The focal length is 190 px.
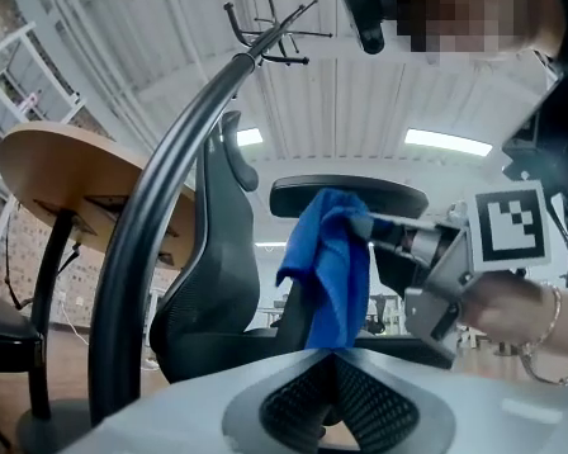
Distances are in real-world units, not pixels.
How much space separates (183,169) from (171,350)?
0.253 metres

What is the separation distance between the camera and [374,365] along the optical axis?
6.7cm

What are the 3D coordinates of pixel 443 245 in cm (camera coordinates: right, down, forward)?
(11.7, 1.1, 11.0)

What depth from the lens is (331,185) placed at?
0.736 ft

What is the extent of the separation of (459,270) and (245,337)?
246 millimetres

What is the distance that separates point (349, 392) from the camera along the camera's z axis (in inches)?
2.80

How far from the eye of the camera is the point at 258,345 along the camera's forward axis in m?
0.214

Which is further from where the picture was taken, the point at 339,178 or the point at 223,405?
the point at 339,178

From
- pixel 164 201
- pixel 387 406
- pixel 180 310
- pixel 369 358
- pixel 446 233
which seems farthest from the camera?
pixel 180 310

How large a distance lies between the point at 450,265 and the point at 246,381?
0.472 ft

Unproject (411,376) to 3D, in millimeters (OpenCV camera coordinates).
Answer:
(50, 61, 52)

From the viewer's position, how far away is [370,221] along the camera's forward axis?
161 millimetres

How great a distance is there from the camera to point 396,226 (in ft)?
0.468

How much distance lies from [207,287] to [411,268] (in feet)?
1.037

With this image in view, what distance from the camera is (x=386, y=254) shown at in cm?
17.3

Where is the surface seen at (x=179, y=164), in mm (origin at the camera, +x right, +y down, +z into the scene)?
(-118, -71, 207)

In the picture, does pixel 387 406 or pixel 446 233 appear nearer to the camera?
pixel 387 406

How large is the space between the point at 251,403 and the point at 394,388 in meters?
0.053

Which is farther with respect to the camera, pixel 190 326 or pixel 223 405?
pixel 190 326

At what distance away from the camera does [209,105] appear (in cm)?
25.5

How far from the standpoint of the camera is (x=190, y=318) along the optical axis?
283 mm

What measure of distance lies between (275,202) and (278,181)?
0.027m

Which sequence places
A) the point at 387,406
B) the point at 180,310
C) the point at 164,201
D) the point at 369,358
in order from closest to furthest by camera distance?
the point at 387,406, the point at 369,358, the point at 164,201, the point at 180,310
